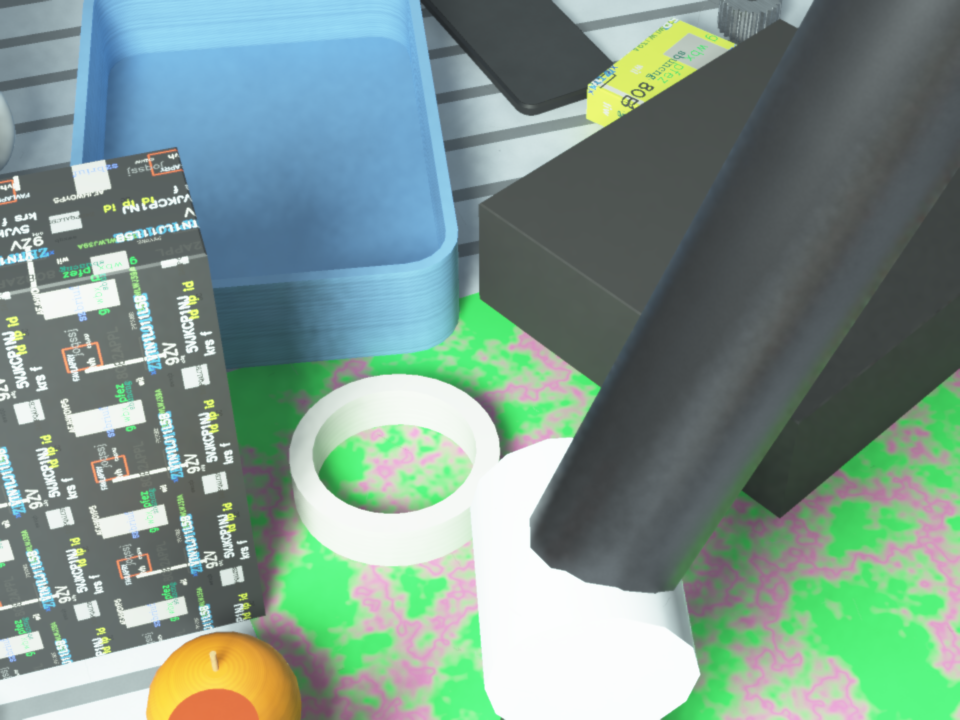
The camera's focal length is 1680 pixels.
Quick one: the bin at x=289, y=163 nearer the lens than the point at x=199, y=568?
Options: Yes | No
No
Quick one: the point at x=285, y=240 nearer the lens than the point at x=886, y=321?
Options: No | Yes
No
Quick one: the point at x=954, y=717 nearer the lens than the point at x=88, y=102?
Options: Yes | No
Yes
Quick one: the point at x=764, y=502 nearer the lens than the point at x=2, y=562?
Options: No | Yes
No
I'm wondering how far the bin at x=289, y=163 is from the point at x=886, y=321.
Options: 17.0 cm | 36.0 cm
36.0 cm
